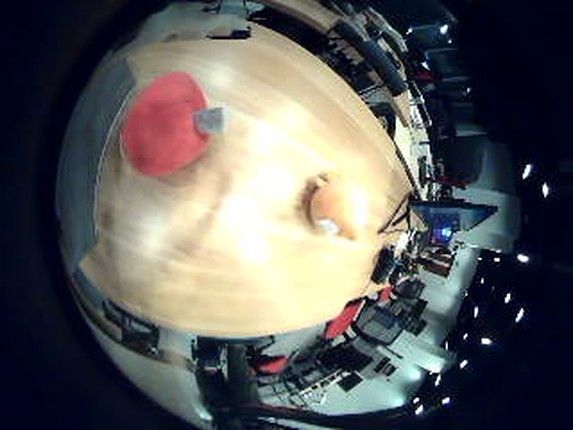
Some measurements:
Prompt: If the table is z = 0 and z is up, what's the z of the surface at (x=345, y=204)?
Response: 3.6 inches

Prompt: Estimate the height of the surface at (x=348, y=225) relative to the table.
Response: 4.0 inches

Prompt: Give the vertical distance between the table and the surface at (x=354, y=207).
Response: 4.0 inches

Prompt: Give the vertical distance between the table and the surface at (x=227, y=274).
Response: 0.0 inches

